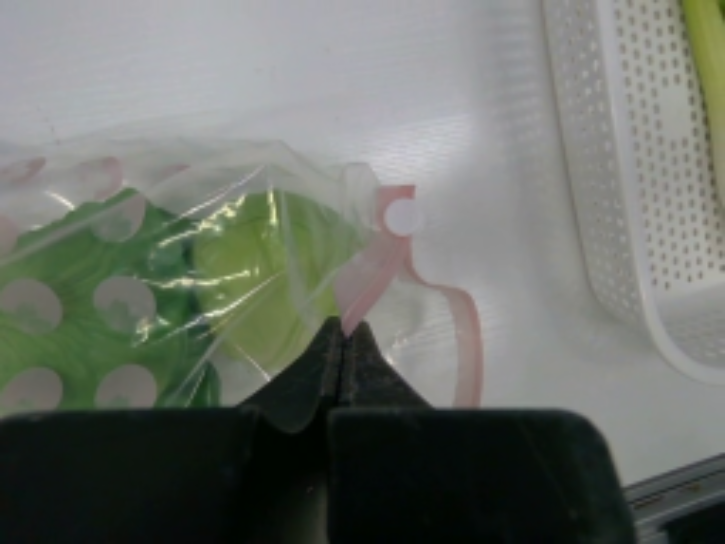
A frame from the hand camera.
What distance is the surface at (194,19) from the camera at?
10.7 inches from the camera.
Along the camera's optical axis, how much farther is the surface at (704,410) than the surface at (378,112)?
The surface at (704,410) is 3.1 inches farther back.
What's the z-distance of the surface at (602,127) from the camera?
10.0 inches or so.
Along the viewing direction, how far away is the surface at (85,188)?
Around 10.4 inches.
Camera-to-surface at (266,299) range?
Approximately 9.8 inches.
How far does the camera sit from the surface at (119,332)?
It's about 8.8 inches away.
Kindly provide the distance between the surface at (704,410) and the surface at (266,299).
About 15.1 inches, straight-line.
